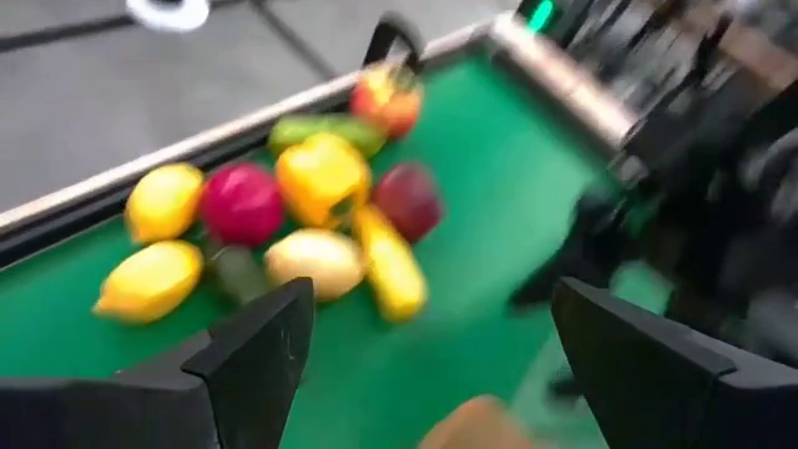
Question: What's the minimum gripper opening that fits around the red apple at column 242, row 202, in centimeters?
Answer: 6.4 cm

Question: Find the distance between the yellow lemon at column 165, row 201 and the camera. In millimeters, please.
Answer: 318 mm

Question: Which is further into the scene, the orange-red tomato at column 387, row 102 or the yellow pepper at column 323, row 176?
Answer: the orange-red tomato

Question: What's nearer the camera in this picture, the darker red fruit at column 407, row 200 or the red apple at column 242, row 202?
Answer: the red apple

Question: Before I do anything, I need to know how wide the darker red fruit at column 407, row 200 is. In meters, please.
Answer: 0.070 m

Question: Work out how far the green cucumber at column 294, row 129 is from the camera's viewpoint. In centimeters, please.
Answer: 40.6 cm

